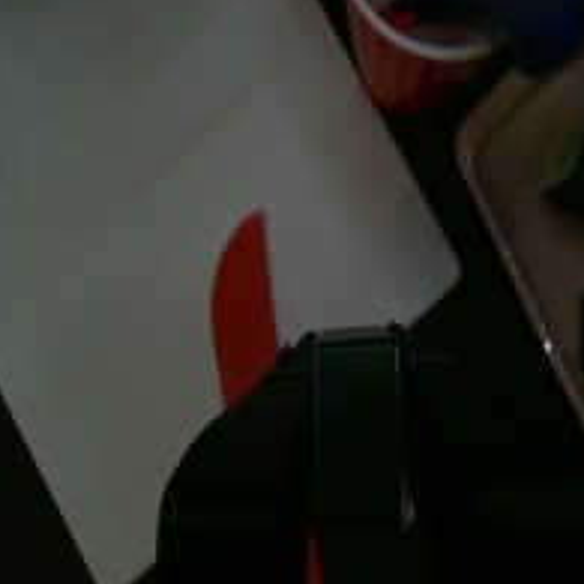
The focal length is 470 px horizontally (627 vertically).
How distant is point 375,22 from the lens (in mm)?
175

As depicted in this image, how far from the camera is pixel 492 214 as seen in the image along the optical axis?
267mm

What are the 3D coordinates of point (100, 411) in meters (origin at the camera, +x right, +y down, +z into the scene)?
(-0.118, 0.055, 0.295)

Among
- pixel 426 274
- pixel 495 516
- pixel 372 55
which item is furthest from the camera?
pixel 426 274

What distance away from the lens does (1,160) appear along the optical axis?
0.306 metres

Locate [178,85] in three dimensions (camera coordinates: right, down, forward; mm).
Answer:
(-70, -96, 298)

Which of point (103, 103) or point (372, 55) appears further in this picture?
point (103, 103)

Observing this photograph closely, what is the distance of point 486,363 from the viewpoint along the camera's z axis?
0.275m

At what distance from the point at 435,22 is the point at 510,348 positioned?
0.490 feet

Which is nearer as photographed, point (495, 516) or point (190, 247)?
point (495, 516)

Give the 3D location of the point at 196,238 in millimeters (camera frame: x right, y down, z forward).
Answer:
(-58, -25, 293)

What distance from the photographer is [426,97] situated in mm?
226

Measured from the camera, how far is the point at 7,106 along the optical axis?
307 millimetres

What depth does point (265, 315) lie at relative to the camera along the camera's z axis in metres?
0.287

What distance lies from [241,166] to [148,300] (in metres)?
0.084

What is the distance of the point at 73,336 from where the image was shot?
0.978ft

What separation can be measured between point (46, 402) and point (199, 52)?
0.618 feet

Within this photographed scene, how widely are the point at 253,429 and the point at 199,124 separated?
23.3 centimetres

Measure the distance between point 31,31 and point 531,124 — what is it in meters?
0.315

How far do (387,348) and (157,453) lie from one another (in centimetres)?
22.5

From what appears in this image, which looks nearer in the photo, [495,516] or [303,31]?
[495,516]

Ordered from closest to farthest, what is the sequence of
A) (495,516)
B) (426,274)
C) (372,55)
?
(495,516) → (372,55) → (426,274)

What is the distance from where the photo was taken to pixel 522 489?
6.8 cm
